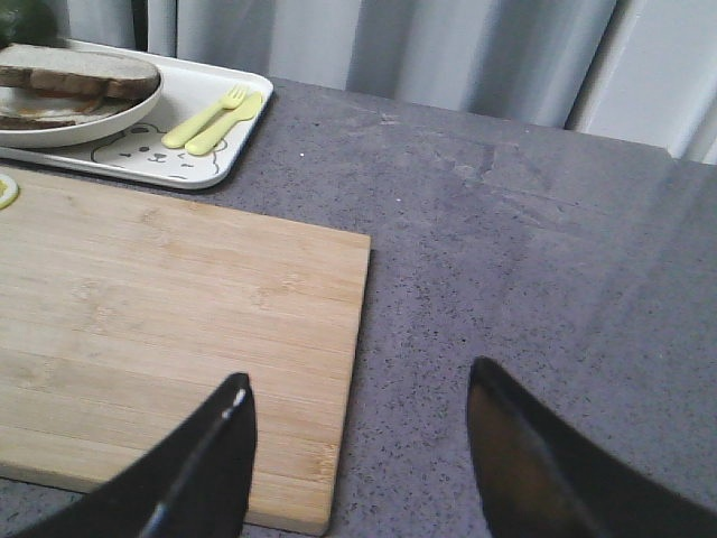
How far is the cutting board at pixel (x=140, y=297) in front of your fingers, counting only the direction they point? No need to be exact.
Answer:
around 9 in
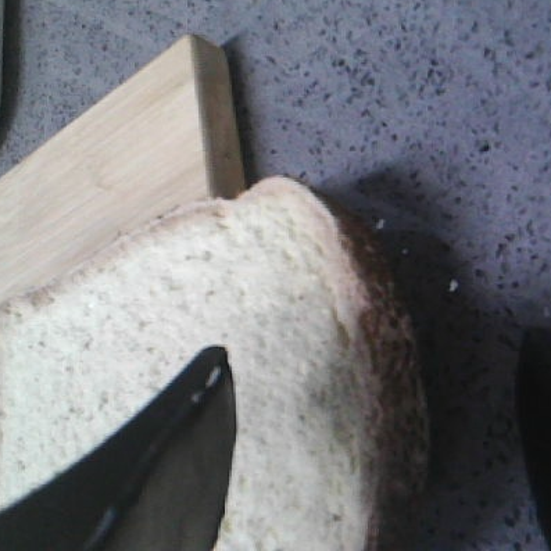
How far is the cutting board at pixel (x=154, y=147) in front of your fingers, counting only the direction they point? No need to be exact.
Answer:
around 5 in
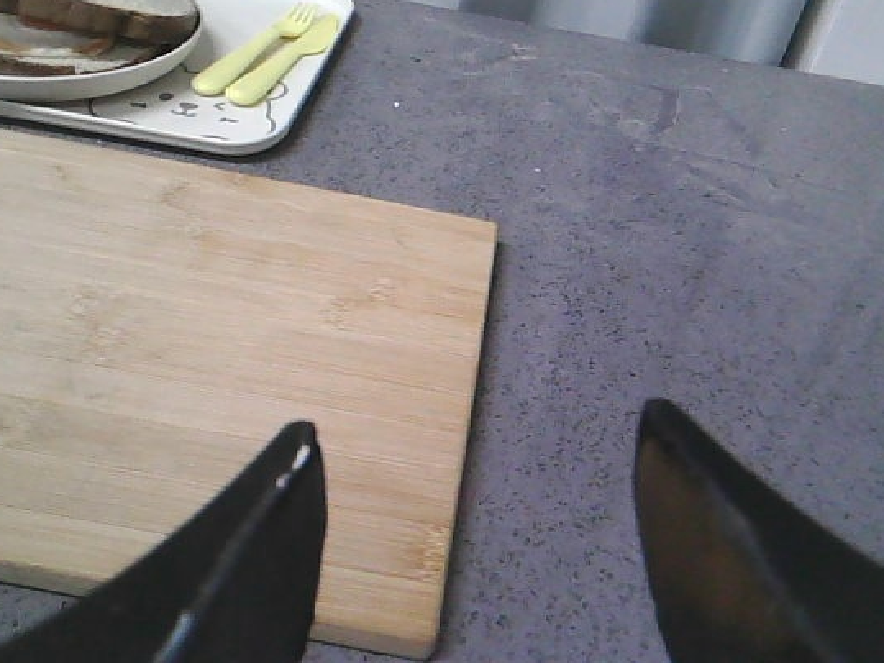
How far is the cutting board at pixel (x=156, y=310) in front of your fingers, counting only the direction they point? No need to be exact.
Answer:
around 9 in
